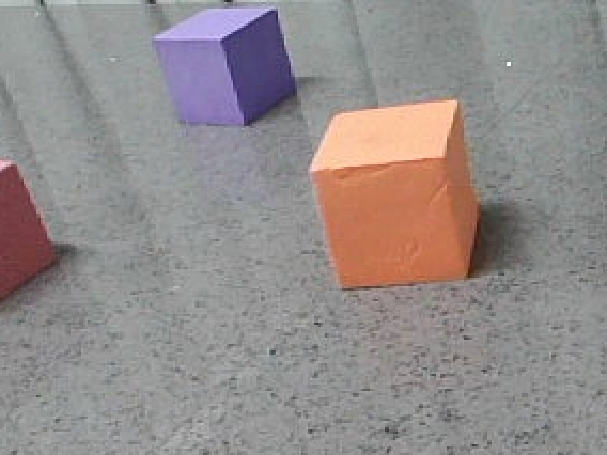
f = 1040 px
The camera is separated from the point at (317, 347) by 42.6 centimeters.
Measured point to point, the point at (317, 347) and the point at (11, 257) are 18.8 centimeters apart.
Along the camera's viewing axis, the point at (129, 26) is 97.0 centimeters out.
